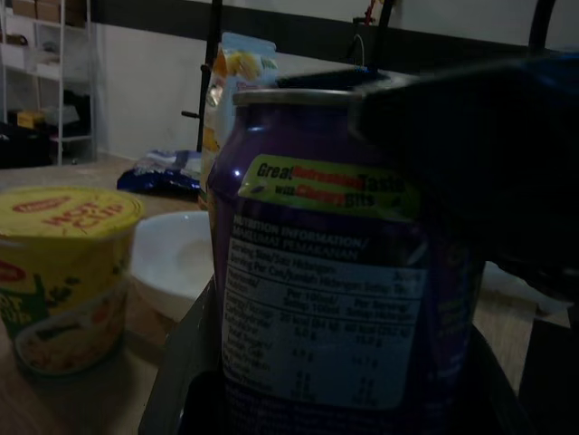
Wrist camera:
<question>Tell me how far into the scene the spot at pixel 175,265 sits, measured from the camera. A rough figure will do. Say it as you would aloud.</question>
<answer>Fourteen inches.</answer>
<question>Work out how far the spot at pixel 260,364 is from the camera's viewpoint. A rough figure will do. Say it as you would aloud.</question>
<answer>Two inches.</answer>
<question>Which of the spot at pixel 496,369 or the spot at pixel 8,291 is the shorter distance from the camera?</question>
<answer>The spot at pixel 496,369.</answer>
